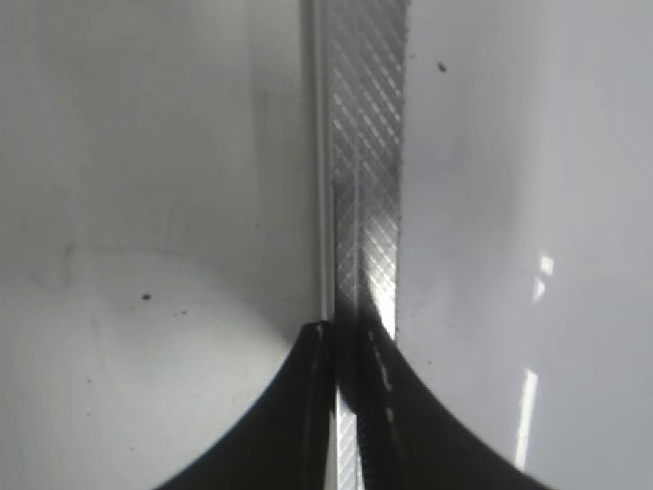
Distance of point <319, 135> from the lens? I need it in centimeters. 11.0cm
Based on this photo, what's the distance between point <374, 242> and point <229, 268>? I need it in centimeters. 3.5cm
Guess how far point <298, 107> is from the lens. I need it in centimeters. 10.7cm
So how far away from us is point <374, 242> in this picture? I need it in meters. 0.116m
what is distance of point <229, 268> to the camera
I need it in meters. 0.117m
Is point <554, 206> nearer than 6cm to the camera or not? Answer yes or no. No
